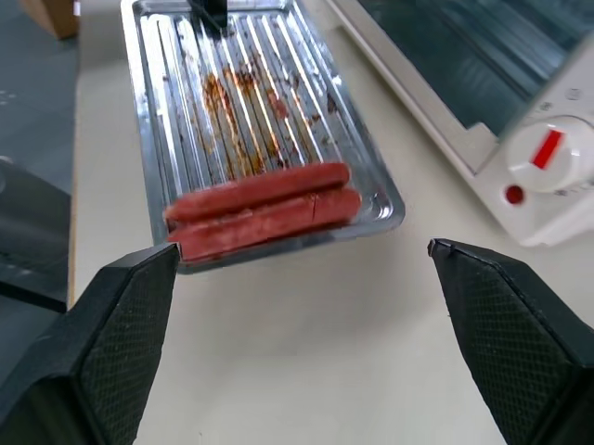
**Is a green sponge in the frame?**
no

**The spot at (186, 83) is how far from the camera? (Unit: inches)**
~11.0 inches

**Locate the tray with one point. Answer "can't see it" if you can't see it.**
(232, 103)

